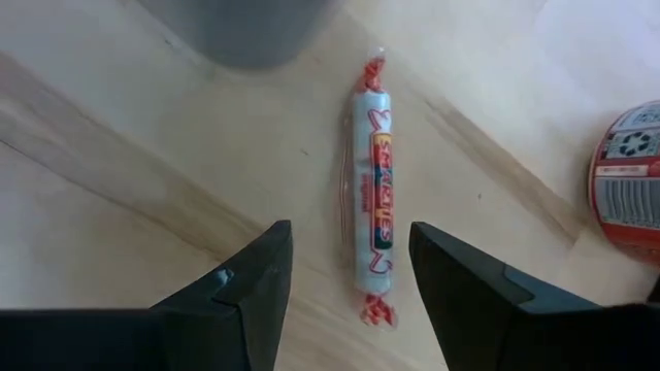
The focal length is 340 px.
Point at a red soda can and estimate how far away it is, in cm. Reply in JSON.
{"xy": [629, 186], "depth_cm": 11.8}
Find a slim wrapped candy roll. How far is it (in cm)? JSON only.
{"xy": [371, 186], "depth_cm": 10.8}
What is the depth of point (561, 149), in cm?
13.4
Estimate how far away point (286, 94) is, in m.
0.109
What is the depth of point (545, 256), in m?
0.133
